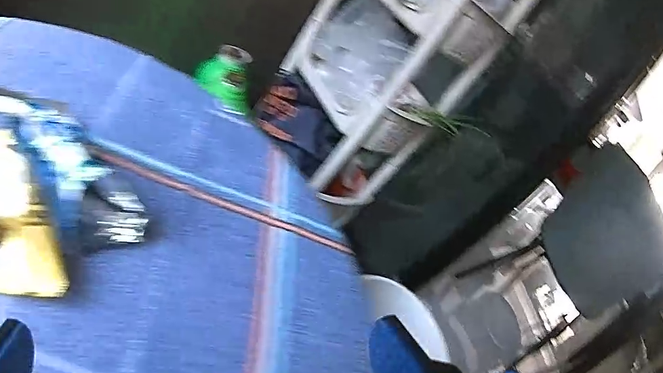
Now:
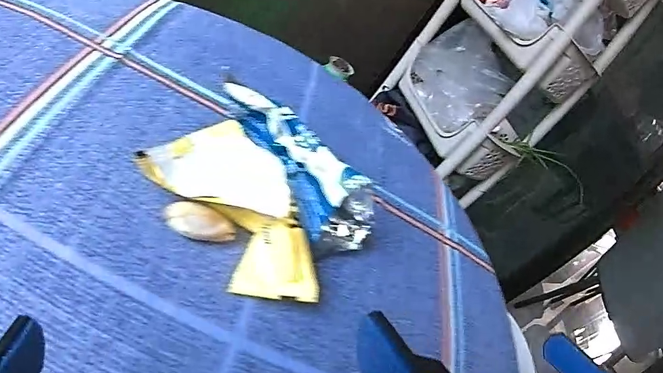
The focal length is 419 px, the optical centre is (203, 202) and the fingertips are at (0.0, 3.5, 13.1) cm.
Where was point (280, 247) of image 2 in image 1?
[30, 245]
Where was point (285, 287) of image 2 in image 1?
[31, 283]
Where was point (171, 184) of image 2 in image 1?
out of view
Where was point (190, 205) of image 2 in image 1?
out of view
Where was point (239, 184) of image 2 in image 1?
out of view
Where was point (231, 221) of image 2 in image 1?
out of view
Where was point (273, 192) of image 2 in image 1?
[15, 194]
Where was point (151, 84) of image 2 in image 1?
out of view
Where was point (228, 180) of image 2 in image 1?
out of view
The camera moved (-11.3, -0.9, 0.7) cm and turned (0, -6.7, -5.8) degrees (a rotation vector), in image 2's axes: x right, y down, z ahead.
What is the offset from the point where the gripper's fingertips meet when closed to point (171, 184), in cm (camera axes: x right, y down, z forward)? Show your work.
Same point in image 1: out of view, so can't triangulate
Estimated depth ~ 21.8 cm
Right of the camera = (x - centre x) * depth / focal length = (171 - 203) * 21.8 / 419 = -1.7 cm
Down from the camera = (y - centre y) * depth / focal length = (184 - 202) * 21.8 / 419 = -0.9 cm
Offset = (right, down, depth) - fingertips = (-1.7, -0.9, 21.8) - (0.0, 3.5, 13.1) = (-1.7, -4.4, 8.7) cm
Between the fingers? no
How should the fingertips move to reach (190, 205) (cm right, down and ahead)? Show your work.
Same point in image 1: out of view, so can't triangulate
Estimated depth ~ 21.8 cm
Right of the camera = (x - centre x) * depth / focal length = (190 - 203) * 21.8 / 419 = -0.7 cm
Down from the camera = (y - centre y) * depth / focal length = (205 - 202) * 21.8 / 419 = 0.2 cm
Offset = (right, down, depth) - fingertips = (-0.7, 0.2, 21.8) - (0.0, 3.5, 13.1) = (-0.7, -3.3, 8.7) cm
Between the fingers? no
